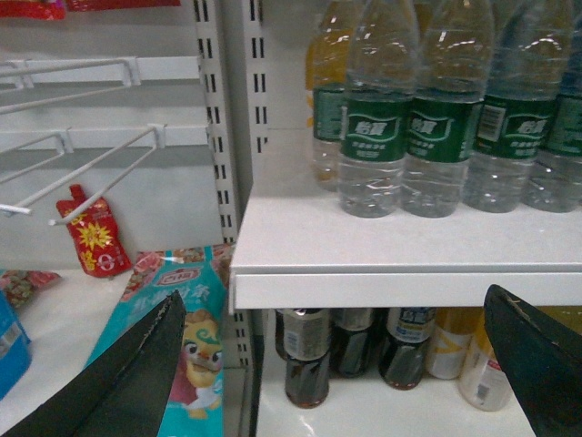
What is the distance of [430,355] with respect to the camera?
52.9 cm

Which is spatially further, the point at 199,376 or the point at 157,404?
the point at 199,376

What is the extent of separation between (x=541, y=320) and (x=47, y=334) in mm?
676

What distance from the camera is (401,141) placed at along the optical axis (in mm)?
341

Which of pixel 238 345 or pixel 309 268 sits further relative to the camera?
pixel 238 345

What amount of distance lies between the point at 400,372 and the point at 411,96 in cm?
37.8

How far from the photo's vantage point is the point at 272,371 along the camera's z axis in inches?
22.25

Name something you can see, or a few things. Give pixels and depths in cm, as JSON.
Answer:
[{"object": "red sachet", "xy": [92, 238], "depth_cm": 66.1}]

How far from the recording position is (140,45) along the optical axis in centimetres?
52.2

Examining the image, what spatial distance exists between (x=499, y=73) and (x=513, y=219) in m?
0.144

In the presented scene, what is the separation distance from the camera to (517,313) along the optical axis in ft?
0.283

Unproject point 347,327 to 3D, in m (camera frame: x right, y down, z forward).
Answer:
(0.067, 0.137, 0.502)

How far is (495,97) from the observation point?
13.11 inches

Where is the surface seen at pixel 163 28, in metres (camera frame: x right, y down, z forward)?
(-0.193, -0.284, 0.516)

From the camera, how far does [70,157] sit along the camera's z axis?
59.9cm

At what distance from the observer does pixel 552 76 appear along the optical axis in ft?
1.031

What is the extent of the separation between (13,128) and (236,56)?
36.4 cm

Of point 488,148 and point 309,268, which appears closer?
point 309,268
